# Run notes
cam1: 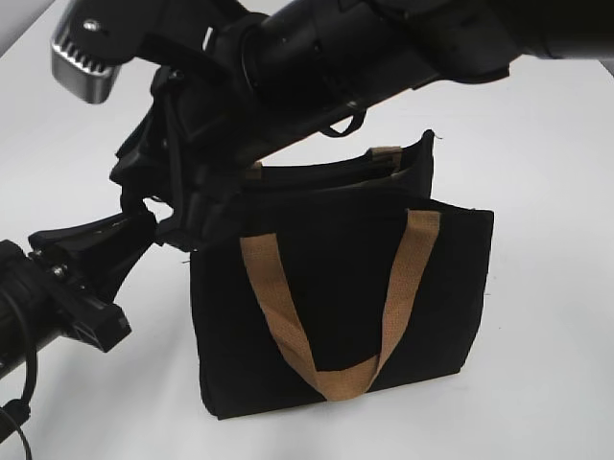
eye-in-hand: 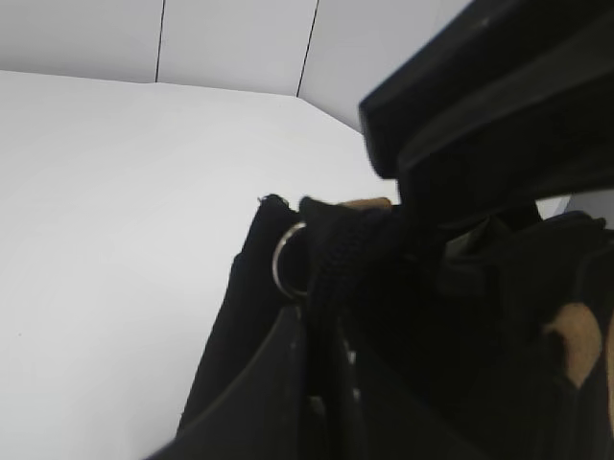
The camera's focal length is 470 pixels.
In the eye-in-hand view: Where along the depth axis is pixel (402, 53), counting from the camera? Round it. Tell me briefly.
Around 88cm.
